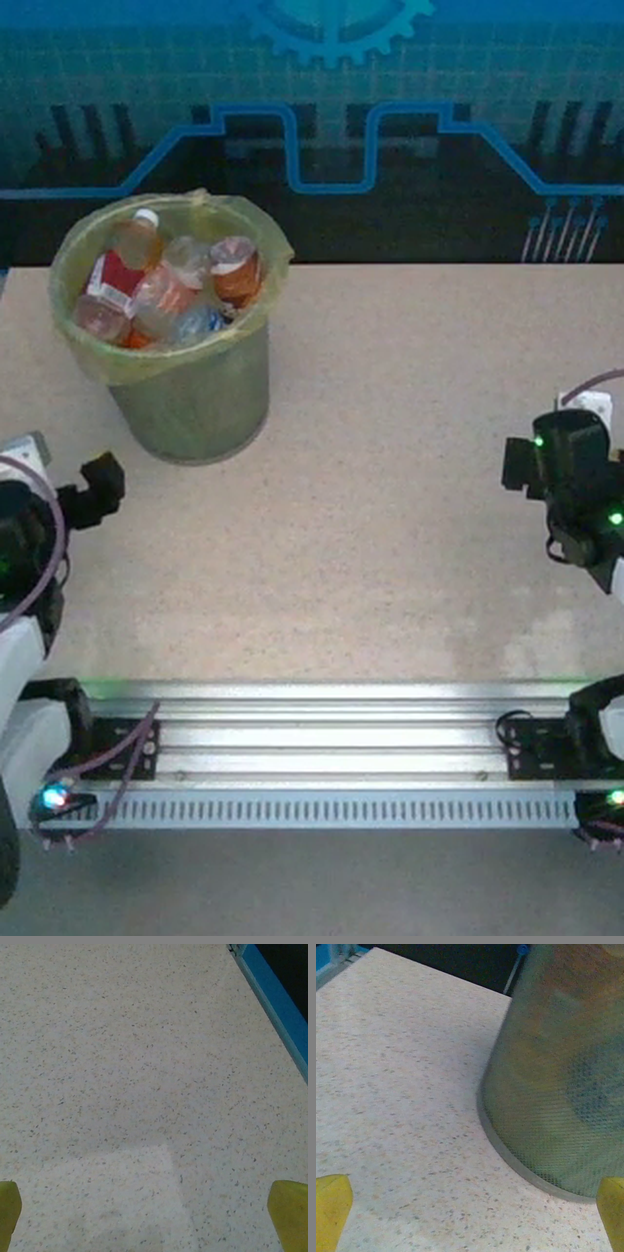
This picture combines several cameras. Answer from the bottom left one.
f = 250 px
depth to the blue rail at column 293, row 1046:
39 centimeters
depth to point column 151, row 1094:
30 centimeters
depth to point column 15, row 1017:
32 centimeters
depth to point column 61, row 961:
38 centimeters
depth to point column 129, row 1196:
24 centimeters
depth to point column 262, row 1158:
28 centimeters
